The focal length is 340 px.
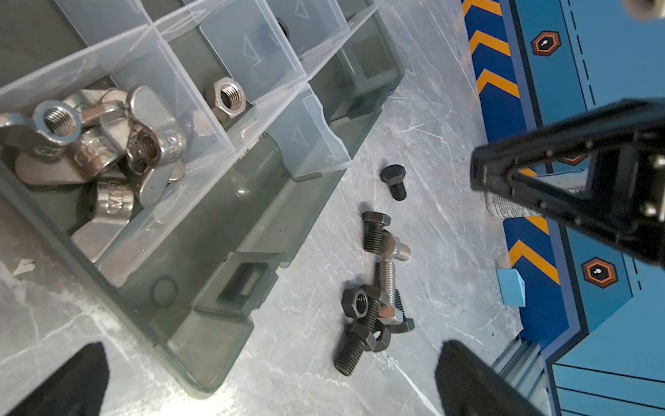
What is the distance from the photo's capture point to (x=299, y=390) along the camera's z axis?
25.3 cm

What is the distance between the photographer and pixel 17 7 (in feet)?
0.42

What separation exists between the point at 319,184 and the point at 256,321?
94mm

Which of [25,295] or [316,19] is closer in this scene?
[25,295]

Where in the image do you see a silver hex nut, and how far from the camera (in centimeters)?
[226, 97], 21.1 centimeters

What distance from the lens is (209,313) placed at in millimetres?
181

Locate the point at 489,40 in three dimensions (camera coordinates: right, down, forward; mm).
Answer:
(317, -327, 747)

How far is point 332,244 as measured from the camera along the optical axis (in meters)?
0.30

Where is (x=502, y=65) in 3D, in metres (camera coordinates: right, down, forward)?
(0.335, -0.272, 0.740)

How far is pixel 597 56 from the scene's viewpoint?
662 millimetres

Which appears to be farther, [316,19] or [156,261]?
[316,19]

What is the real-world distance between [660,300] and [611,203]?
1.943ft

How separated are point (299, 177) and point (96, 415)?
19.1 centimetres

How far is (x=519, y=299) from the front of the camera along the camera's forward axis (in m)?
0.61

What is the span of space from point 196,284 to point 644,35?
78.2 centimetres

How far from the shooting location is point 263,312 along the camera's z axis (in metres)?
0.23

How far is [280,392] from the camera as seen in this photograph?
0.784 ft

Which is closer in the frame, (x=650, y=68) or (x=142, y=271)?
(x=142, y=271)
